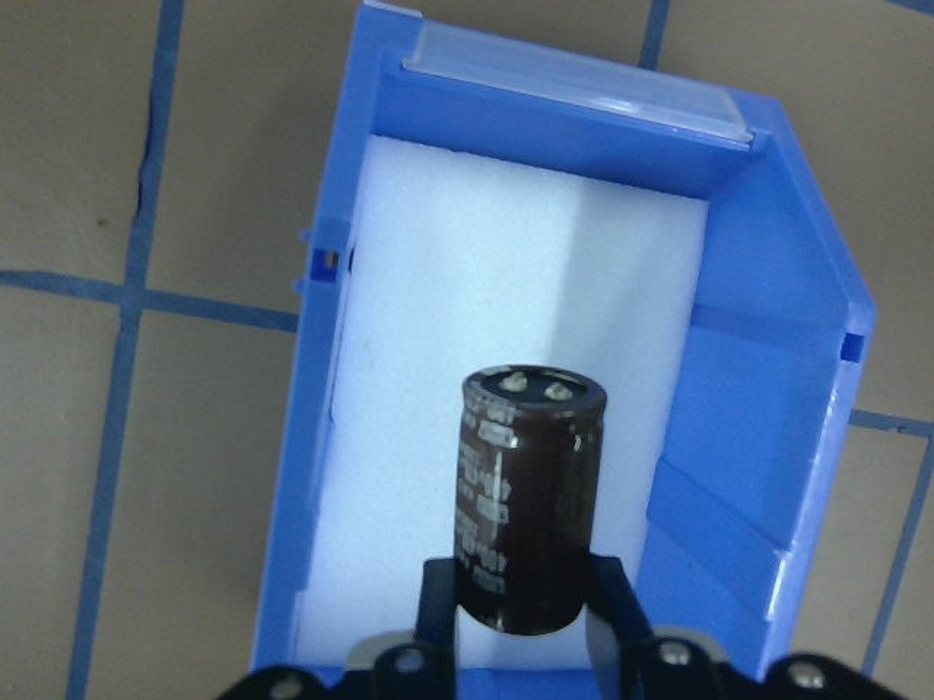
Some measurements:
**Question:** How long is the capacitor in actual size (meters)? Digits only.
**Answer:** 0.060

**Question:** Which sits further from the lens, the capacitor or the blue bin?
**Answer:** blue bin

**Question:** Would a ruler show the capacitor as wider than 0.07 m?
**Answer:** No

